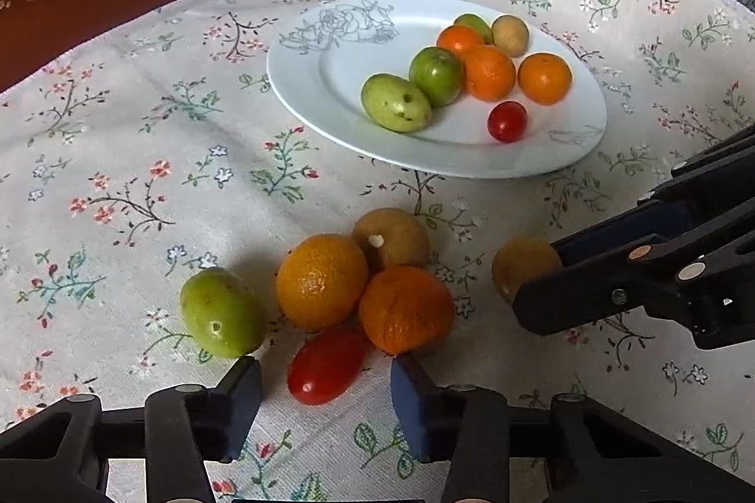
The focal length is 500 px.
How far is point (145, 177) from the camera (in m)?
0.230
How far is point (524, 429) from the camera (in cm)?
9.5
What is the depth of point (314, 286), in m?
0.162
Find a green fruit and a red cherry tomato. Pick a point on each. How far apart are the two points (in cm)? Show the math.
Green fruit: at (223, 314), depth ≈ 16.1 cm
Red cherry tomato: at (327, 365), depth ≈ 15.7 cm
Difference in the image plane ≈ 3.8 cm
Depth difference = 16.1 - 15.7 = 0.4 cm
Straight-line distance = sqrt(difference in the image plane^2 + depth difference^2) = sqrt(3.8^2 + 0.4^2) = 3.8 cm
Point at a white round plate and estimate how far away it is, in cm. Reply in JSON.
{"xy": [319, 63], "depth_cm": 27.8}
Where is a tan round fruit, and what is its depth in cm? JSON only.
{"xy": [389, 236], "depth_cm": 18.0}
